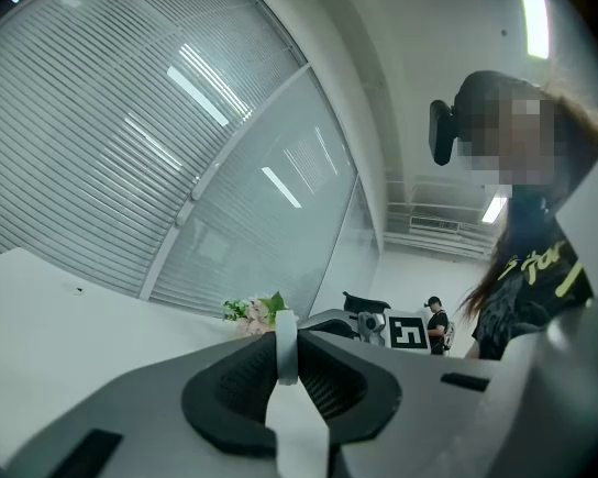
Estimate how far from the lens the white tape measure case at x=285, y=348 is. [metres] Around 0.093 m.
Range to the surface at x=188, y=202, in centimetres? It's about 47.0 cm away.
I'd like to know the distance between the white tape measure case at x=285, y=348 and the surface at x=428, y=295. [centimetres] About 354.7 cm, straight-line.
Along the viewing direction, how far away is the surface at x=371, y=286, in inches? Roughly 118.9 in from the viewpoint.
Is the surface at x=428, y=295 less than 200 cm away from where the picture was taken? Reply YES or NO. NO
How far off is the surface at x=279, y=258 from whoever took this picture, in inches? About 34.3 in from the camera.
